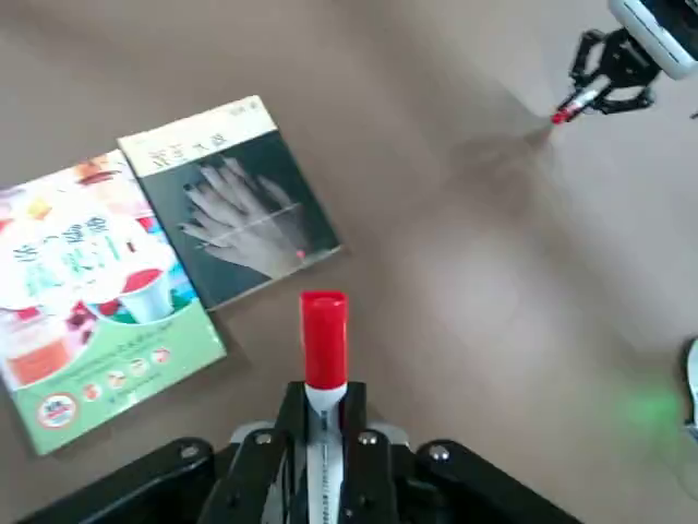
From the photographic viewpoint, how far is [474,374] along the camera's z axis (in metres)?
0.494

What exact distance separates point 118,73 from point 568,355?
2.101 ft

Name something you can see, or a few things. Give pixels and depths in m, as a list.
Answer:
- whiteboard marker (324, 342): 0.132 m

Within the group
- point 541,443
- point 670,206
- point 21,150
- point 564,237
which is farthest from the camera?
point 670,206

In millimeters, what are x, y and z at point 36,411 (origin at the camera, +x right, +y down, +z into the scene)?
(-272, 124, 362)

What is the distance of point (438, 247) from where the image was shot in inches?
20.83

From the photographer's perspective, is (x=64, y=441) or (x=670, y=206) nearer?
(x=64, y=441)

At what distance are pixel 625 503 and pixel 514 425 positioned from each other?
16.9 centimetres

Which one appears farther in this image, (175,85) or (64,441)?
(175,85)

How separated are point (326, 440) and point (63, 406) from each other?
343mm

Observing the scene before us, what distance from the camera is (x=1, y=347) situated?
0.370 meters

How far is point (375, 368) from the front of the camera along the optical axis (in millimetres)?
464

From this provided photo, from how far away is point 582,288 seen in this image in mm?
573

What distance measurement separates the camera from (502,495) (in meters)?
0.087

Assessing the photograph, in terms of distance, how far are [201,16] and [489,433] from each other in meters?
0.614

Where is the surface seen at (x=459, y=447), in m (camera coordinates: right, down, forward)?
(0.027, 0.044, 0.105)

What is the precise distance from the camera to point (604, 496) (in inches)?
19.53

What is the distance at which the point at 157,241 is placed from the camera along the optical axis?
42.6 cm
